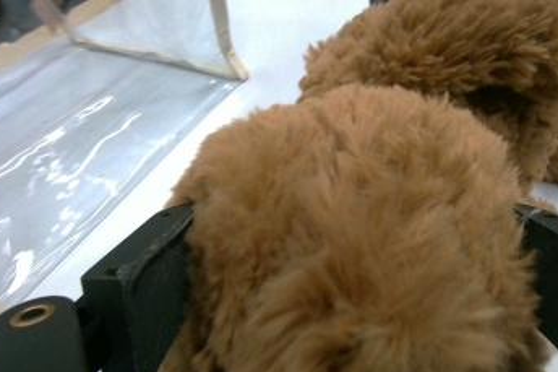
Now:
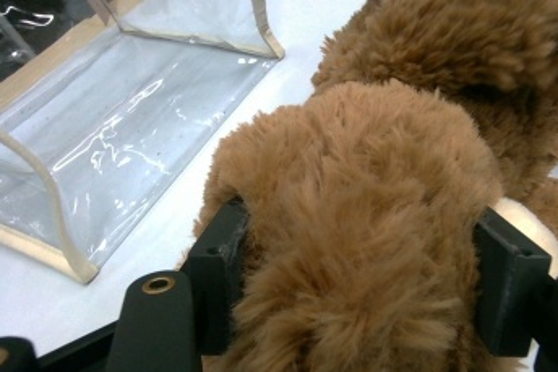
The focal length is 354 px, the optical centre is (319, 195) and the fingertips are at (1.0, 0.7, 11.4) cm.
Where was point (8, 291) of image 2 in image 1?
out of view
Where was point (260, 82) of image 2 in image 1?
[220, 103]
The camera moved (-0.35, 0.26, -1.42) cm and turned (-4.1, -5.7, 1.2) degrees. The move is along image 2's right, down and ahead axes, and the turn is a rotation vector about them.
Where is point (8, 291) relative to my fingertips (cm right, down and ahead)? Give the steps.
In image 1: out of view, so can't triangulate
Depth ≈ 21.5 cm
Right of the camera ≈ -19.1 cm
Down from the camera ≈ 5.9 cm
From the fingertips = (right, down, depth) − fingertips = (-19.1, 5.9, 21.5) − (1.0, 0.7, 11.4) = (-20.1, 5.2, 10.1) cm
Between the fingers? no
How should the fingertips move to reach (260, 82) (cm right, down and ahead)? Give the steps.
In image 1: (220, 103)
Lens distortion: small
Without the rotation = (220, 103) rotated by (4.1, 5.7, -1.2) degrees = (253, 80)
Disparity in x = 253 − 260 = -7 px, too small to triangulate
Depth ≈ 31.4 cm
Right of the camera = (x − centre x) × depth ÷ focal length = (260 − 319) × 31.4 ÷ 354 = -5.2 cm
Down from the camera = (y − centre y) × depth ÷ focal length = (82 − 195) × 31.4 ÷ 354 = -10.0 cm
From the fingertips = (right, down, depth) − fingertips = (-5.2, -10.0, 31.4) − (1.0, 0.7, 11.4) = (-6.2, -10.7, 20.0) cm
Between the fingers? no
